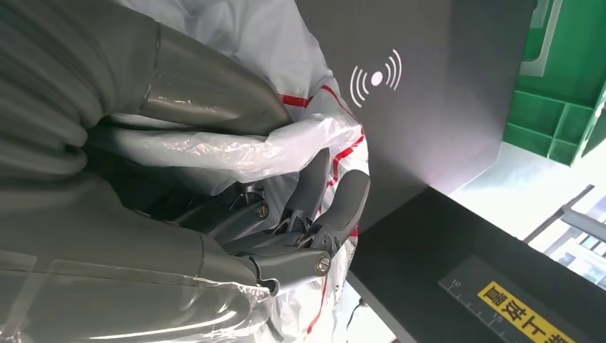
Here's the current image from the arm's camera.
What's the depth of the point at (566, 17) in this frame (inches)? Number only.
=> 11.8
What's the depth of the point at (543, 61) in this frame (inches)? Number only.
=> 13.1
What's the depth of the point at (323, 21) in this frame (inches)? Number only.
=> 8.2
